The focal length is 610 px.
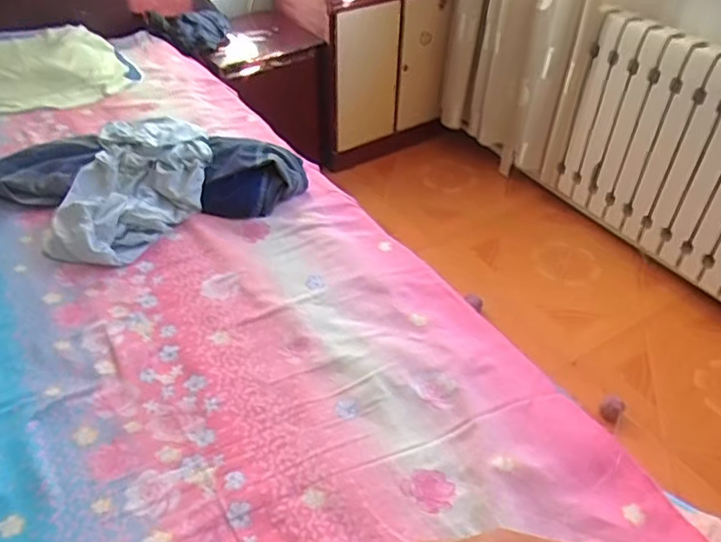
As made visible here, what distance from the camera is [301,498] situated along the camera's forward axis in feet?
2.599

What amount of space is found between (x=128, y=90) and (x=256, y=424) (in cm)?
133.6

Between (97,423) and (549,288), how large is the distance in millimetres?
1332

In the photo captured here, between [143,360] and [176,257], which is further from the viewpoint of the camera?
[176,257]

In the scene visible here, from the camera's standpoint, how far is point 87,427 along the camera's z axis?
0.884 metres

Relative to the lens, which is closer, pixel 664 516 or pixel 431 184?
pixel 664 516

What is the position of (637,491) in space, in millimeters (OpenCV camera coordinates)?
(373, 297, 822)

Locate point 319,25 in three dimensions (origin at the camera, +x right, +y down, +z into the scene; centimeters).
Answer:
(-15.1, -90.6, 225.5)

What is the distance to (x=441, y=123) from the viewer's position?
2458mm

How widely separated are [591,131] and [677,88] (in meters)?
0.336

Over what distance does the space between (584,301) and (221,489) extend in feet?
4.295

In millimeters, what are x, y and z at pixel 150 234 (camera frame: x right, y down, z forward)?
(-415, -72, 1207)

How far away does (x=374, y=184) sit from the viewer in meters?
2.273

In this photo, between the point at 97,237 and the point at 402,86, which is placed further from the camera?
the point at 402,86

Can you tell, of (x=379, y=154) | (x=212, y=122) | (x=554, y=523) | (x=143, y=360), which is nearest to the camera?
(x=554, y=523)

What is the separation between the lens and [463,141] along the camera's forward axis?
2454 millimetres

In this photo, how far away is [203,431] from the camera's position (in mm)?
876

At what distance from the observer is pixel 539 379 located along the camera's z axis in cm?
95.0

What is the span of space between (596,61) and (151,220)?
1.428m

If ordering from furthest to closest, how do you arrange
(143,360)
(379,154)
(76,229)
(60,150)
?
(379,154) > (60,150) > (76,229) > (143,360)

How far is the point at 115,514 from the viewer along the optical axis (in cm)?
78.1

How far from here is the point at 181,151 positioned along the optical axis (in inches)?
51.09
